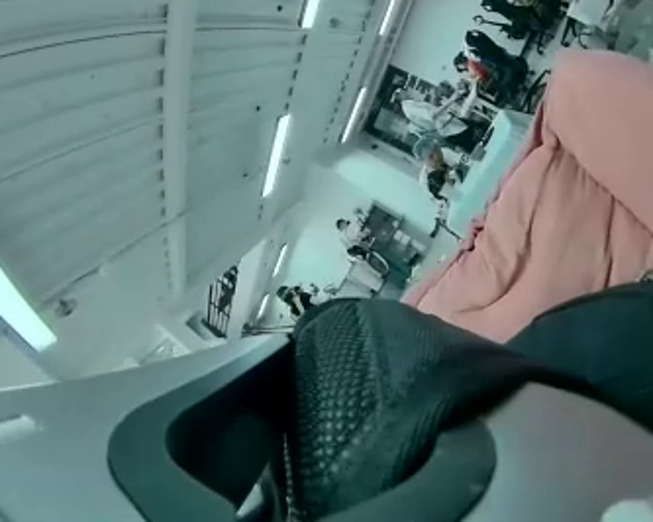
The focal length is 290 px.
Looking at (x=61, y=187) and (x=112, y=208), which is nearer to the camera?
(x=61, y=187)

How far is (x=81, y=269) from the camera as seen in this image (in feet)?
7.420

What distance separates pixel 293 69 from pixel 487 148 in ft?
9.377

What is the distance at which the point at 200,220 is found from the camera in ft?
11.659

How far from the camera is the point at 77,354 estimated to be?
2835 millimetres

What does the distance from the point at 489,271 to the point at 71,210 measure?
2633mm

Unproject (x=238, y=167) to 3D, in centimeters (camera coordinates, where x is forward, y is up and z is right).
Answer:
(358.9, 118.2, -114.7)

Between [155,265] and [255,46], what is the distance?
2.787 metres

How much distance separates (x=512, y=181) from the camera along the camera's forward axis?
1.245 feet

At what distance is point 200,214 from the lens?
11.392 feet

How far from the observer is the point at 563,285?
1.088ft

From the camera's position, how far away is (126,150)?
76.55 inches

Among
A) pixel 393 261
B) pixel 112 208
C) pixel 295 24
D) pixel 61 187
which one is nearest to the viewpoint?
pixel 61 187

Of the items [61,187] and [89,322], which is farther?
[89,322]

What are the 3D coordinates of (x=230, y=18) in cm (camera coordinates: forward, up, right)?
(190.4, 203.3, -81.9)

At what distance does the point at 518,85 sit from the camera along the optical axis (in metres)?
2.887

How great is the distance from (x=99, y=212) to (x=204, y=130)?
1282 mm

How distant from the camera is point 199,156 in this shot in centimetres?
276.7

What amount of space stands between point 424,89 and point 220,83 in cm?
374.4

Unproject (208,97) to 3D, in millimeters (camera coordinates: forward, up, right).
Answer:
(2351, 1499, -1108)

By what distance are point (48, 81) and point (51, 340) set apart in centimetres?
196.1

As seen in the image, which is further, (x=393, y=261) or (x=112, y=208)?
(x=393, y=261)

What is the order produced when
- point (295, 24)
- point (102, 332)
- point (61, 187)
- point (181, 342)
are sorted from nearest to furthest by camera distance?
point (61, 187) → point (295, 24) → point (102, 332) → point (181, 342)
